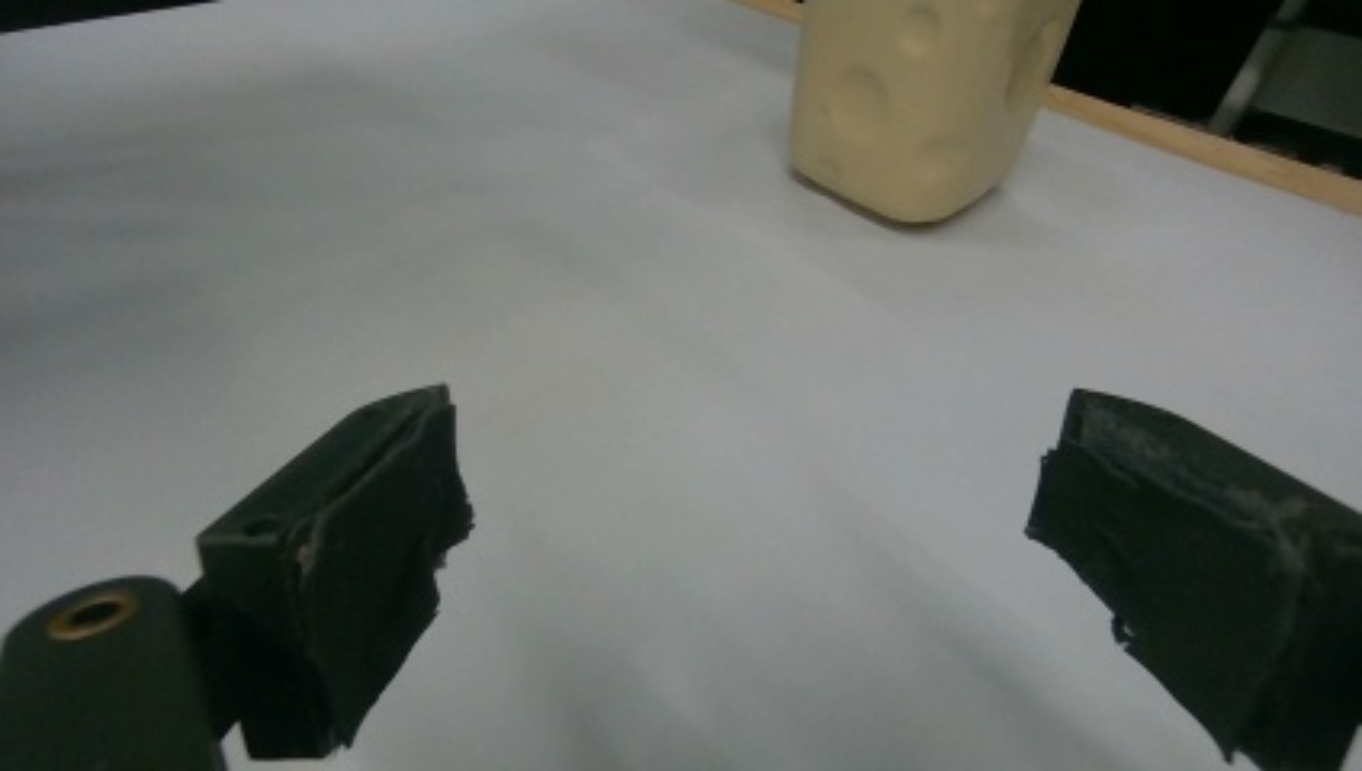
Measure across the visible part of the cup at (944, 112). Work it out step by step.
True size ≈ 9.8 cm
Opposite edges: (791, 112), (1035, 112)
Size in the image = 1035 - 791 = 244 px
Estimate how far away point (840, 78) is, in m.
0.270
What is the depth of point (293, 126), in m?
0.341
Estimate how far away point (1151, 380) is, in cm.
23.1
